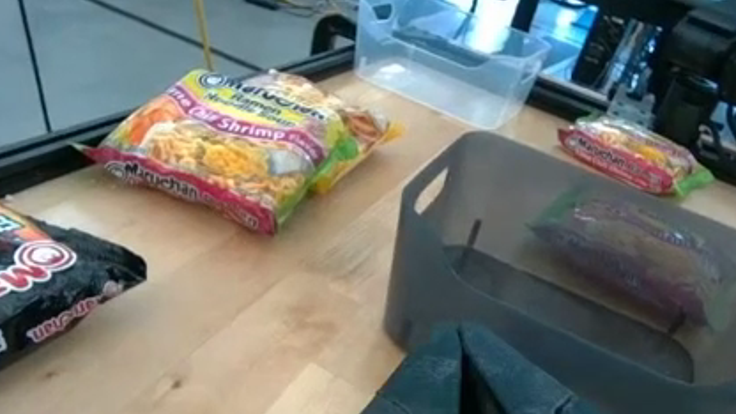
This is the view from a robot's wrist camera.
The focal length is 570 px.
Query: Do you think the surface at 460,335 or the surface at 347,289 is closer to the camera?
Result: The surface at 460,335.
Query: How distant is the surface at 466,117 from the surface at 347,289 in centimetres?
Result: Roughly 32.9 centimeters.
Query: How far would I have to move to get from the surface at 460,335 to the surface at 600,156 in a straight line in centimetres?
Result: Roughly 52.9 centimeters.
Query: Is the camera more than 100 centimeters away from the surface at 600,156? (Y/N)
Result: N.
Query: How far away from the viewer does the surface at 466,117 sit in centimetres?
Result: Roughly 60.8 centimeters.
